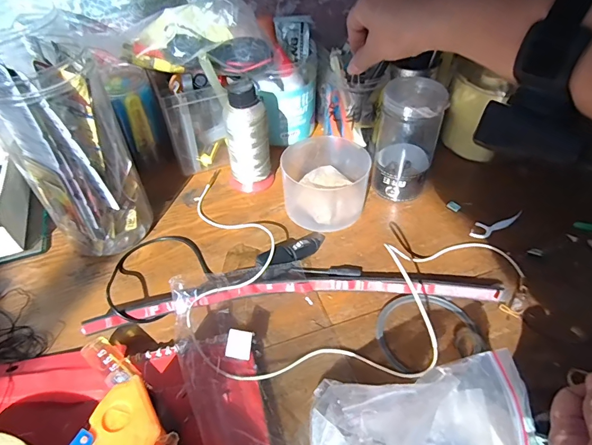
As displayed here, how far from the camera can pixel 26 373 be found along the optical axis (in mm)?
316

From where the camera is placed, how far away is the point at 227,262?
41.6 centimetres

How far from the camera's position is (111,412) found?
9.15 inches

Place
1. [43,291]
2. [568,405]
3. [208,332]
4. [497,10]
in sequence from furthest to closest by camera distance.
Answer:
1. [43,291]
2. [208,332]
3. [497,10]
4. [568,405]

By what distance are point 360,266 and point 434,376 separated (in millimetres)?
145

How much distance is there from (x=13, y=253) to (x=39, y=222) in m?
0.05

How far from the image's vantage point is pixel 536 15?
0.864ft

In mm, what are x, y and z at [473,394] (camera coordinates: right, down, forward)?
(120, 117, 264)

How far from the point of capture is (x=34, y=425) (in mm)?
283

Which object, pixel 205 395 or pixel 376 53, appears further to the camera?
pixel 376 53

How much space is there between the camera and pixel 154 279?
0.40 meters

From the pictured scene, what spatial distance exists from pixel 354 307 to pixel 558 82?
0.23 metres

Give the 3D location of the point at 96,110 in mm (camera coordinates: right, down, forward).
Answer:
(-178, -99, 352)

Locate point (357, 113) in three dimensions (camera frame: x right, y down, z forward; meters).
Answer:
(0.071, -0.125, 0.468)

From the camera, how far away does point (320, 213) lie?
42.7 centimetres

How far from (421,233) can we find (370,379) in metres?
0.18

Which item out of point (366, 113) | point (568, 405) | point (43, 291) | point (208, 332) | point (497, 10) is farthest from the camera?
point (366, 113)

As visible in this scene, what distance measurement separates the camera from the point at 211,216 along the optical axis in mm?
468

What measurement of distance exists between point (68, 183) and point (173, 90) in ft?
0.51

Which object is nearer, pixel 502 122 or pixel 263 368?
pixel 502 122

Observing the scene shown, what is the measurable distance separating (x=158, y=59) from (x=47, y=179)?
0.545ft

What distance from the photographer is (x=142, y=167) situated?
51.8 cm

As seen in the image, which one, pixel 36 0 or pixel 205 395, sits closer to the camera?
pixel 205 395
